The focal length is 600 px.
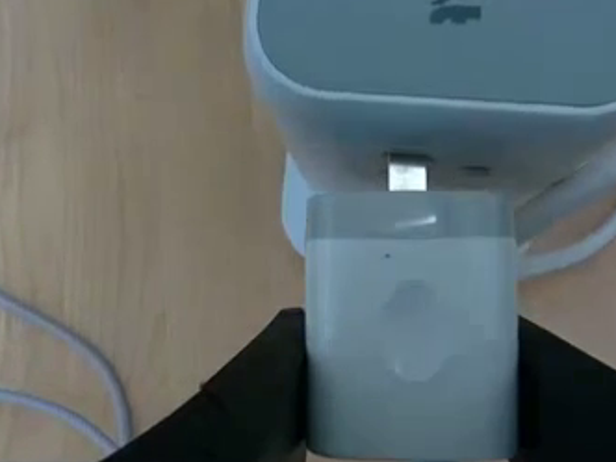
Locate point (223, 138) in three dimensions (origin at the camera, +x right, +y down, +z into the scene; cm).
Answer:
(-3.6, -4.0, 26.1)

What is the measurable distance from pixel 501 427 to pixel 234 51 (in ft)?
0.74

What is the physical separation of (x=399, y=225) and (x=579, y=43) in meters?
0.04

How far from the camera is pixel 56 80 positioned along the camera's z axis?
0.937ft

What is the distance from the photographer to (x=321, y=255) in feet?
0.30

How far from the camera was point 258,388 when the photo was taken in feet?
0.24

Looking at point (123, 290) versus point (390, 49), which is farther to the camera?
point (123, 290)

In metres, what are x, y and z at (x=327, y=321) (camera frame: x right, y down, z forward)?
(0.003, 0.013, 0.089)

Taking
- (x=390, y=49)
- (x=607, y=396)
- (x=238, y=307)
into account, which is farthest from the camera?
(x=238, y=307)

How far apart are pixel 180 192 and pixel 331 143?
0.538ft

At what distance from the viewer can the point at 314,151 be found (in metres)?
0.11

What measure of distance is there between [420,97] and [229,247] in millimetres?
166

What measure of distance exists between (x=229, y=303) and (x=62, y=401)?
0.07 meters

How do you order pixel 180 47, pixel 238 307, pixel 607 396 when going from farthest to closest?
pixel 180 47, pixel 238 307, pixel 607 396

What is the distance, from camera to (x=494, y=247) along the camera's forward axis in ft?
0.28

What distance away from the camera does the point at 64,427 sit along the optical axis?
23.4 cm

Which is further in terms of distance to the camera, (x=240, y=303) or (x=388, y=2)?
(x=240, y=303)

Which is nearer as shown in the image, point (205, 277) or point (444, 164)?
point (444, 164)

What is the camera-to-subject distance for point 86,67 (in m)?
0.28

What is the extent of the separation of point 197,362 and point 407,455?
15.9 centimetres

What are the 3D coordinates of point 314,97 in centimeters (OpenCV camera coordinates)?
(0.1, -2.0, 9.0)

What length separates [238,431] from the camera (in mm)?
64

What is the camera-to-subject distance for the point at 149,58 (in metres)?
0.28
